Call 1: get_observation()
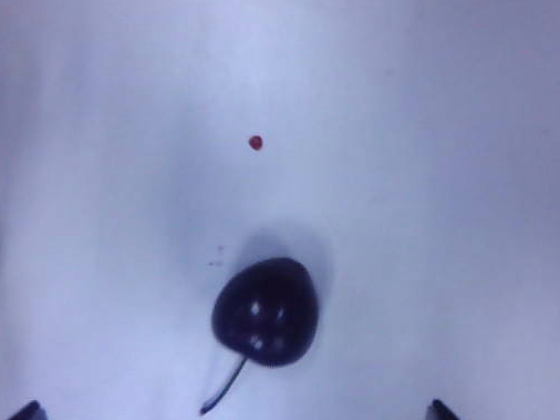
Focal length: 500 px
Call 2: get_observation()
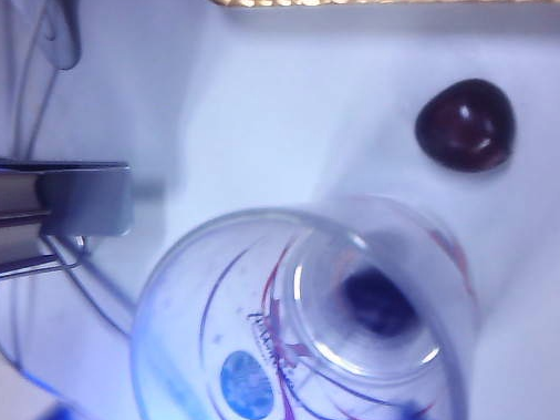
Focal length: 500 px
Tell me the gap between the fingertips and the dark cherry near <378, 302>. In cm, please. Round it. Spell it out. Ten centimetres.
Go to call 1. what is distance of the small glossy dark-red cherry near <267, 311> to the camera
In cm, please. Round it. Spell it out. Fourteen centimetres.
